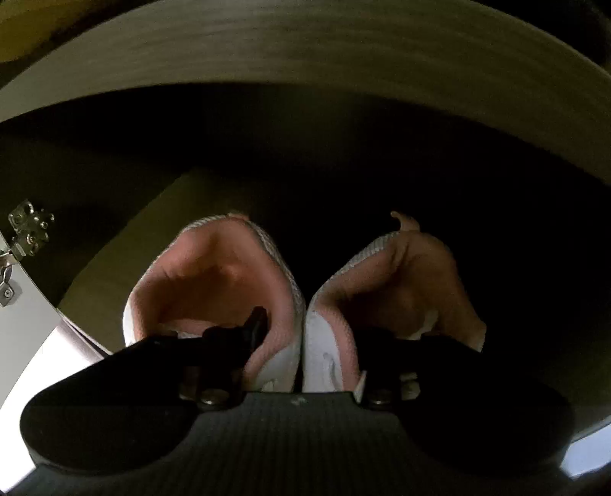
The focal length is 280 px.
From this vantage point, how far off is the point at (296,474)?
a: 63 mm
b: 38 mm
c: 105 mm
d: 23 mm
Answer: b: 38 mm
From this vantage point, how far off is the point at (128,266)?
a: 782 mm
b: 290 mm
c: 1284 mm
d: 477 mm
Answer: b: 290 mm
From this vantage point, how far off is the point at (288,479)?
a: 111 mm
b: 37 mm
c: 21 mm
d: 64 mm
Answer: b: 37 mm
